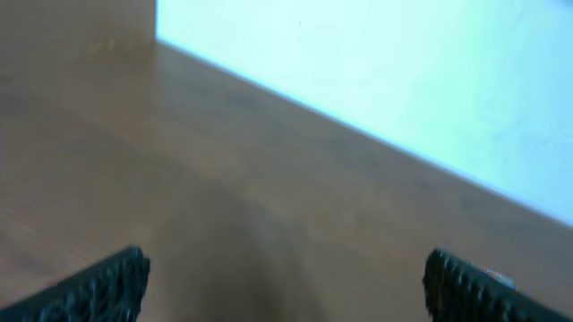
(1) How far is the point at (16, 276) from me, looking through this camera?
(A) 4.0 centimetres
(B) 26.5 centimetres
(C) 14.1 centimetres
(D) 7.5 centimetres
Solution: B
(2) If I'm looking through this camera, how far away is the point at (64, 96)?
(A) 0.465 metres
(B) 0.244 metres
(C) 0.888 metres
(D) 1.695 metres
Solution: A
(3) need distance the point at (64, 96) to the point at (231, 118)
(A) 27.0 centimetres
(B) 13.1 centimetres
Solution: A
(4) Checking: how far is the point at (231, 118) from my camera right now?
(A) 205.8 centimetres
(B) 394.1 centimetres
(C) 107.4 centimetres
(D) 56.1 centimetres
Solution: D
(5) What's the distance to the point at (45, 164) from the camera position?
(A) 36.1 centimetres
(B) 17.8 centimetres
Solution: A
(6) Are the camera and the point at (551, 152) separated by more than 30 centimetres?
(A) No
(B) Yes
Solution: B
